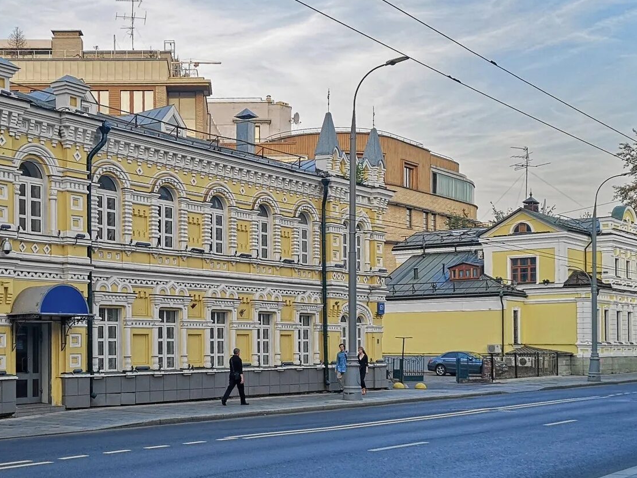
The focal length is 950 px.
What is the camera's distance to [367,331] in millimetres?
37547

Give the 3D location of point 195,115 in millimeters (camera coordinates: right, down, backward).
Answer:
(-10161, -10202, -78456)

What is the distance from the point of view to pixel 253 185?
32.2m

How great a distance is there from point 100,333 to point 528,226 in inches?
1535

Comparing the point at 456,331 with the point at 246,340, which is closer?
the point at 246,340

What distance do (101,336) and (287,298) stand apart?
8.70 metres

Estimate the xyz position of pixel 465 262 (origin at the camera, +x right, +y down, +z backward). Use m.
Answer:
(9.43, 1.54, -60.84)

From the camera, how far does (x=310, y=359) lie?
34.6 m

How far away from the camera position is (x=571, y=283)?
58166 millimetres

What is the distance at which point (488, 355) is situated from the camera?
52557 mm

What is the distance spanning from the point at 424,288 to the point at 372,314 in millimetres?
23258

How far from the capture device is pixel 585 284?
57884 millimetres

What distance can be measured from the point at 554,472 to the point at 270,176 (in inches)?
821

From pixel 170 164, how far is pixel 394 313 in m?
34.4

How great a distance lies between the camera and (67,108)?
25.5 meters

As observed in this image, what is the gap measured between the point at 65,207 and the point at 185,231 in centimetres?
480

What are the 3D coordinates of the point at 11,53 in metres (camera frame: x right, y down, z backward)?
(-25.50, -15.42, -79.19)

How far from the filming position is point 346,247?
37.1 metres

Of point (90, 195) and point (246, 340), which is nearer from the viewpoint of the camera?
point (90, 195)

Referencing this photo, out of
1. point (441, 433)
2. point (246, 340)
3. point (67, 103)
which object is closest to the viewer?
point (441, 433)

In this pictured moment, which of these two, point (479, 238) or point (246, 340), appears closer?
point (246, 340)

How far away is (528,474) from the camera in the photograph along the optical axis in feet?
43.2

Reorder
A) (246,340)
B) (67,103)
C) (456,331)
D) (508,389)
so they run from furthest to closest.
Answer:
(456,331) > (508,389) > (246,340) > (67,103)
